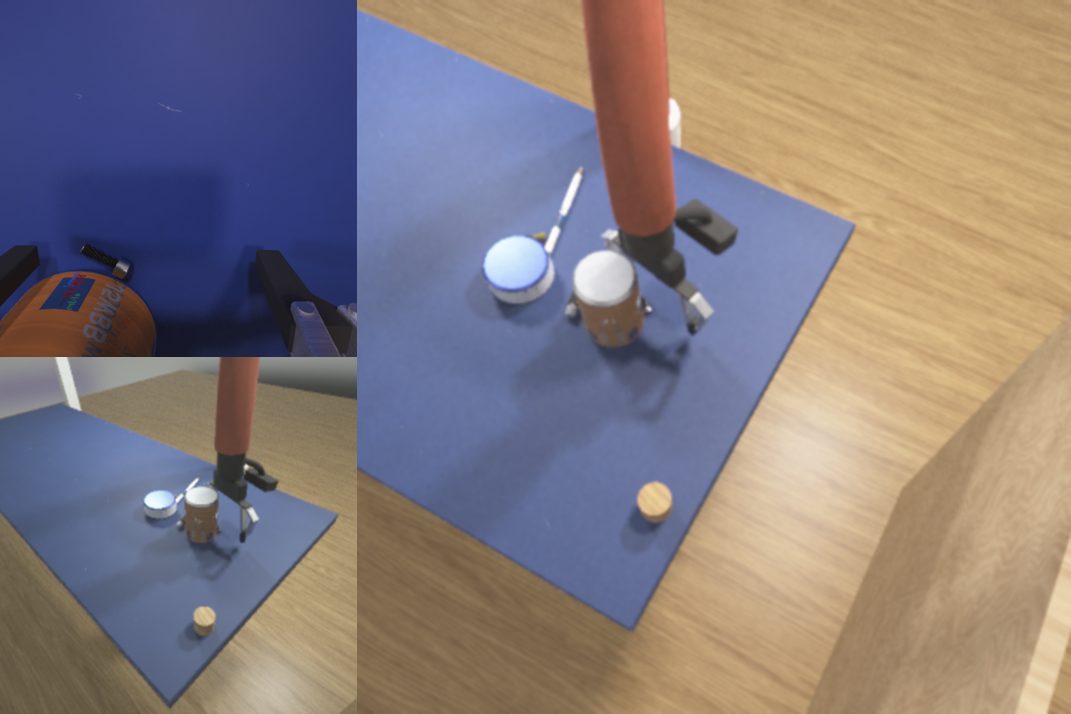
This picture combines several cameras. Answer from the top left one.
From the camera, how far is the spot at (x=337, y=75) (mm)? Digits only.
110
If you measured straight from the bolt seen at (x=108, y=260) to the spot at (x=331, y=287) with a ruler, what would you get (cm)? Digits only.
11.4
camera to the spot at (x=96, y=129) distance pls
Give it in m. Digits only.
0.119
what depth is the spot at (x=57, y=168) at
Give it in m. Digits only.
0.124
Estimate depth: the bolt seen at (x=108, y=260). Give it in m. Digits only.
0.127
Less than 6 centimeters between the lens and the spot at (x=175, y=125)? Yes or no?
no
